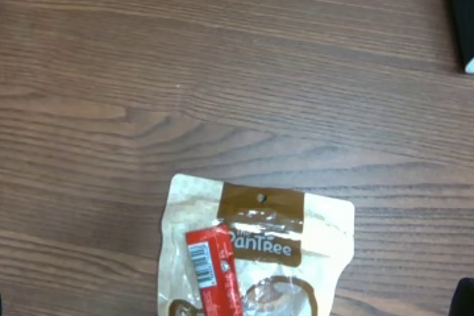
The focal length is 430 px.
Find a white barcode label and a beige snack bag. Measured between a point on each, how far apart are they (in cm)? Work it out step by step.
White barcode label: at (198, 249), depth: about 32.7 cm
Beige snack bag: at (291, 227), depth: about 34.6 cm
Difference in the image plane: about 7.6 cm
Depth difference = 34.6 - 32.7 = 1.9 cm
Straight-line distance = sqrt(difference in the image plane^2 + depth difference^2) = sqrt(7.6^2 + 1.9^2) = 7.8 cm
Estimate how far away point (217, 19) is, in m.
0.394
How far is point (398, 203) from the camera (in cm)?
36.6
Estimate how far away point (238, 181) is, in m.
0.368
